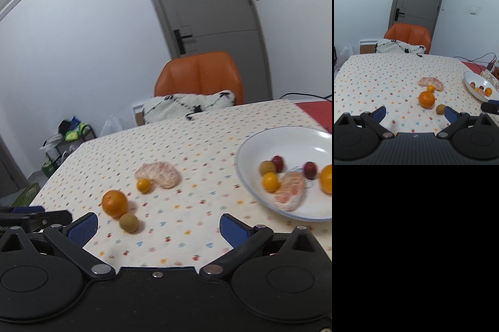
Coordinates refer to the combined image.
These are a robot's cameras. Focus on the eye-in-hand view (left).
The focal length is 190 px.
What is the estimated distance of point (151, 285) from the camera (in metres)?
0.049

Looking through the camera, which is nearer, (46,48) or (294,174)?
(294,174)

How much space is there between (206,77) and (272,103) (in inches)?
19.47

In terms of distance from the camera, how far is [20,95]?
1719 mm

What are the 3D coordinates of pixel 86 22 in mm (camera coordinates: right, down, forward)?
(-725, -1358, 1300)

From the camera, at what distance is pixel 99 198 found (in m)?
0.335

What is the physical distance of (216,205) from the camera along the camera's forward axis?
0.248 meters

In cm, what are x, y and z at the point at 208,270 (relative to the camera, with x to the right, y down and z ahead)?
(1.5, 3.5, 5.6)

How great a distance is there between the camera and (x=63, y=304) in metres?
0.035

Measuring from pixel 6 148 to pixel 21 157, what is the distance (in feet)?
1.040

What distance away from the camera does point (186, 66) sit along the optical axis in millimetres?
914

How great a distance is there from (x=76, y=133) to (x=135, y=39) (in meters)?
1.072

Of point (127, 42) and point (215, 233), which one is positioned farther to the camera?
point (127, 42)

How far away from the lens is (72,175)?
1.466 feet

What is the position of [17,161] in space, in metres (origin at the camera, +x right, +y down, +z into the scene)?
(-2.187, -0.076, 2.204)

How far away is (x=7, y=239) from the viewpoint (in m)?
0.059

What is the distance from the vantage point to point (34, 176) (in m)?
2.359

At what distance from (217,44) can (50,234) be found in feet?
5.795

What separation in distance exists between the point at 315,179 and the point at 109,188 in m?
0.354

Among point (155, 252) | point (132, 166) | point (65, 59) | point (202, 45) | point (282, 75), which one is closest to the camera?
point (155, 252)

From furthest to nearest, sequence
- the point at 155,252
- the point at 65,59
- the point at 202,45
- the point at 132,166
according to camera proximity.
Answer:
the point at 65,59 > the point at 202,45 > the point at 132,166 > the point at 155,252

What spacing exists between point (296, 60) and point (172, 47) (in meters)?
1.014

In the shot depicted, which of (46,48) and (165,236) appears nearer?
(165,236)
